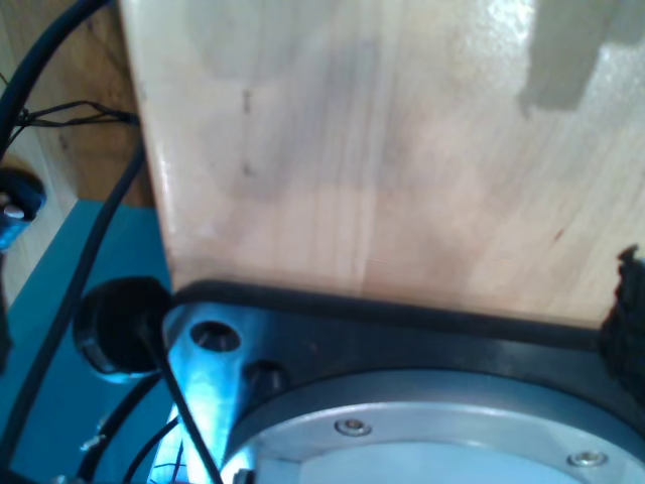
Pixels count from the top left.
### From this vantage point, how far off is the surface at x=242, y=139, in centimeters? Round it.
The depth is 11 centimeters.

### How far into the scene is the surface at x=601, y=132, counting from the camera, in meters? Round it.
I'd estimate 0.10 meters.

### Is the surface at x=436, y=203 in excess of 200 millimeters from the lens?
No.

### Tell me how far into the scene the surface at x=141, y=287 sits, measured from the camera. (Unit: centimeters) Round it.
Maybe 15 centimeters.

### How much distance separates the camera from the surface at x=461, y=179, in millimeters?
Looks like 107 millimeters.

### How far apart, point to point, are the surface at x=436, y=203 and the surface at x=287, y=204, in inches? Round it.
Around 1 inch.

